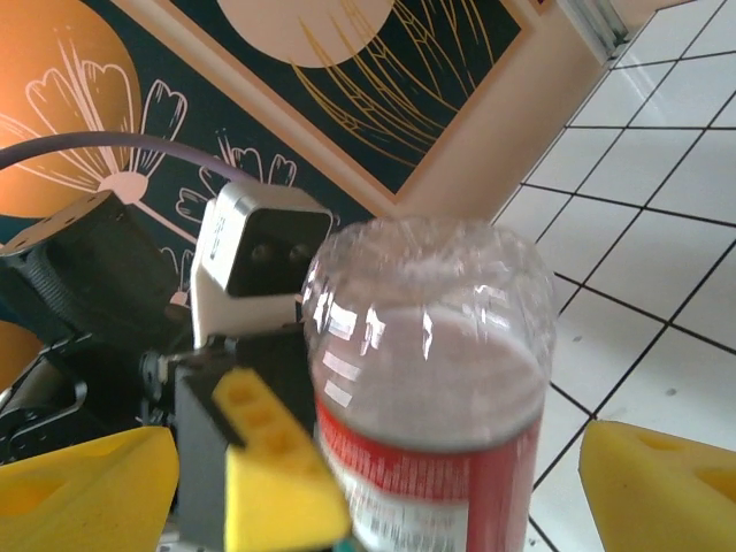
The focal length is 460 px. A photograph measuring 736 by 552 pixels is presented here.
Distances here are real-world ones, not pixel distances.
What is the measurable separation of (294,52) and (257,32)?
1.99 inches

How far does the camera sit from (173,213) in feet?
1.922

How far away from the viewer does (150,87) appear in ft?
1.766

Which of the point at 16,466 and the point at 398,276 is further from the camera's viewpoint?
the point at 398,276

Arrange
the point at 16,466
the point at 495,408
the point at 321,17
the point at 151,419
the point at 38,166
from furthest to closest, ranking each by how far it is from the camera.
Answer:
the point at 321,17 → the point at 38,166 → the point at 151,419 → the point at 495,408 → the point at 16,466

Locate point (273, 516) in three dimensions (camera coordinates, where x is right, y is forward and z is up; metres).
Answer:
(-0.026, 0.126, -0.066)

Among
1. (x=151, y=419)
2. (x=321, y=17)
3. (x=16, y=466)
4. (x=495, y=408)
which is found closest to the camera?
(x=16, y=466)

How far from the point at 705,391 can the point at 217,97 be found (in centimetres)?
58.4

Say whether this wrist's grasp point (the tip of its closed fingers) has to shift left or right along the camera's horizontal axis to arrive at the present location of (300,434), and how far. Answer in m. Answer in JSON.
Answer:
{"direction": "left", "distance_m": 0.023}

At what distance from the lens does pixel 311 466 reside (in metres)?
0.129

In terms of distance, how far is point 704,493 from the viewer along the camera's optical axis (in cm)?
6.2

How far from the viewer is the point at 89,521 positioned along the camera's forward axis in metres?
0.066

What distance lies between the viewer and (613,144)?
0.545 m

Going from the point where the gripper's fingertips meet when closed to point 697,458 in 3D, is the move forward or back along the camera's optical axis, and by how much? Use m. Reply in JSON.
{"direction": "back", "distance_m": 0.021}

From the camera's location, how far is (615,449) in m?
0.080

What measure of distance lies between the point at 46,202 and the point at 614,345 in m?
0.641

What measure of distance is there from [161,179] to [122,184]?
0.150 ft

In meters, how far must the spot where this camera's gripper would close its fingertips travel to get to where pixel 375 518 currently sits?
0.034

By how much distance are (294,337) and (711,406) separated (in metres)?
0.310

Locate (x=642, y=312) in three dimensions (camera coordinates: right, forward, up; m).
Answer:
(0.244, 0.401, -0.028)

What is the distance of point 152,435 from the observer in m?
0.085

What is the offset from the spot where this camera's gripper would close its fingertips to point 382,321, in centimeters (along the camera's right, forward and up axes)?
(0.1, 1.2, 2.5)

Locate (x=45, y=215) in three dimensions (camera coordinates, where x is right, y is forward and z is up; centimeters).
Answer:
(-39.1, 54.5, 7.9)

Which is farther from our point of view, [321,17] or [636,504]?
[321,17]

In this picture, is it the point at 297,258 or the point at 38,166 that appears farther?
the point at 38,166

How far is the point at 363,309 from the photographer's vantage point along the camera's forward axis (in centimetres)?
10.6

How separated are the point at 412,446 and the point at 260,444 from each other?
0.053m
